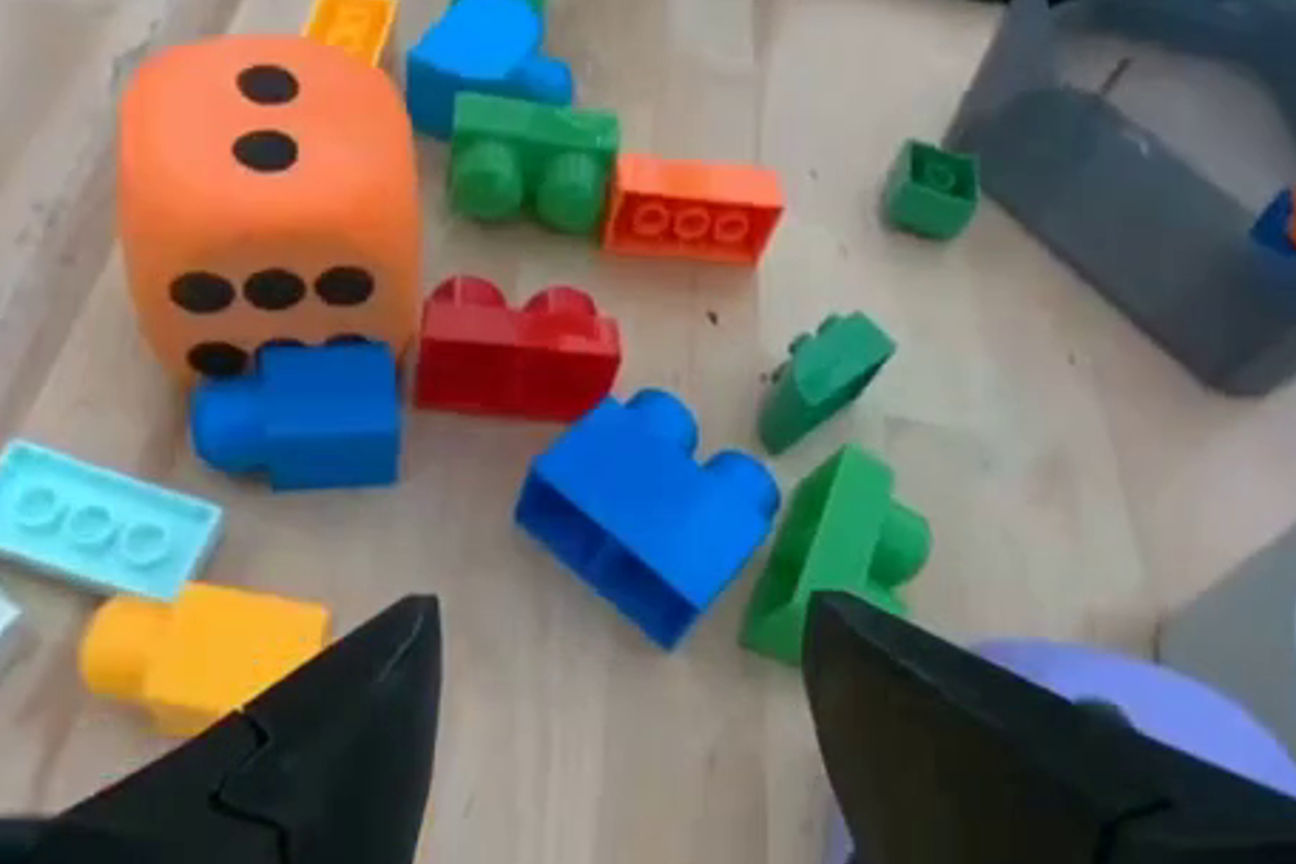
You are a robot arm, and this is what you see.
From the camera's view, the space between the blue block @ [655, 521] and the orange die @ [262, 143] lies on which side of the blue block @ [655, 521], left or right? Format: JSON
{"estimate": "left"}
A lid slides in horizontally and hides the orange die @ [262, 143] only after hiding the orange block @ [692, 208]. From which side of the image does it enter: left or right? Format: JSON
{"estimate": "right"}
